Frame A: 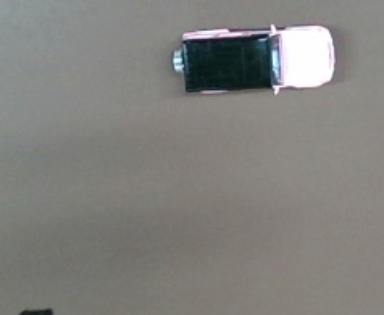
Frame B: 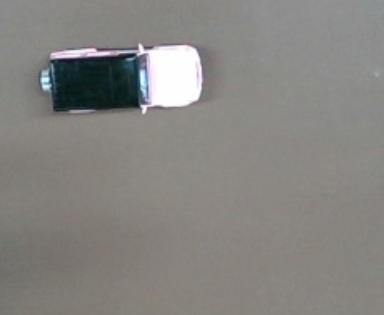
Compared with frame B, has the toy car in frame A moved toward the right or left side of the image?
Right
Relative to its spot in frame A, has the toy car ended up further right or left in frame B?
Left
